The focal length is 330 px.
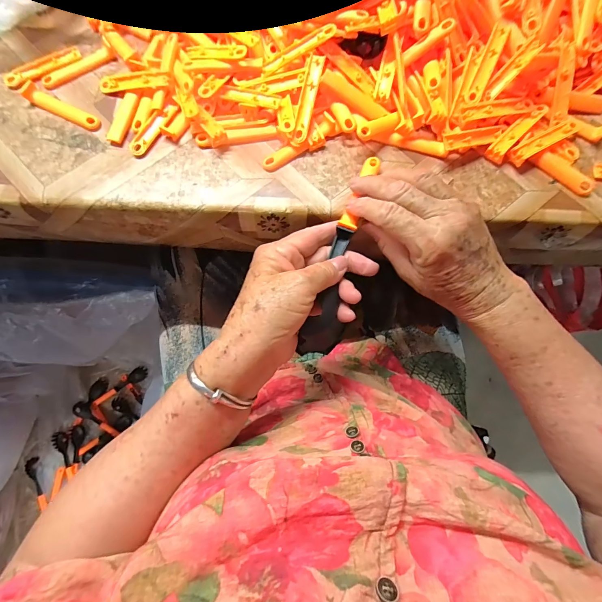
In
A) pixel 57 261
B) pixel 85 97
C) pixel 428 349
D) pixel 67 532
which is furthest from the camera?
pixel 57 261

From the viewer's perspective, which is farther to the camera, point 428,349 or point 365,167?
point 428,349

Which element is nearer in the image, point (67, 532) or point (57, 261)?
point (67, 532)

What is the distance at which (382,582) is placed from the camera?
168 mm

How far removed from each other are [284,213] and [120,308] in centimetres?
42.9

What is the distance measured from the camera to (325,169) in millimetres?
310

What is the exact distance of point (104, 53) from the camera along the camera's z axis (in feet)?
1.075

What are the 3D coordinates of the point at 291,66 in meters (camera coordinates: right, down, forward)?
(-0.009, -0.220, 0.308)

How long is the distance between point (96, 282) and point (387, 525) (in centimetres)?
59.4

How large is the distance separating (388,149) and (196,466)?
318mm

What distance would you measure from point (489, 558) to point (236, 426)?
175 millimetres

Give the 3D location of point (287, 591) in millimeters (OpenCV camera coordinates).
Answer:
(-7, 142, 160)

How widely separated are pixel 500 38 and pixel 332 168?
0.626ft

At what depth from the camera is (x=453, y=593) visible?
0.549ft

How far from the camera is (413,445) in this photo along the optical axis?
266 mm

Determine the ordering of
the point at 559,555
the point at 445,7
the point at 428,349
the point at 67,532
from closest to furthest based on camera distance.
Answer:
the point at 559,555
the point at 67,532
the point at 445,7
the point at 428,349

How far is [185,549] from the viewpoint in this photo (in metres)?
0.169

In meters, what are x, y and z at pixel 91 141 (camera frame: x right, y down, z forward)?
(-0.200, -0.151, 0.312)

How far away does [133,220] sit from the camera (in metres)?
0.311

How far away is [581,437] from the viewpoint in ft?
0.812

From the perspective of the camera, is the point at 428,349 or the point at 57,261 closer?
the point at 428,349

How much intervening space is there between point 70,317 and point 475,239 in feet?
2.087

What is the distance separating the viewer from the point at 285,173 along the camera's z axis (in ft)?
1.005
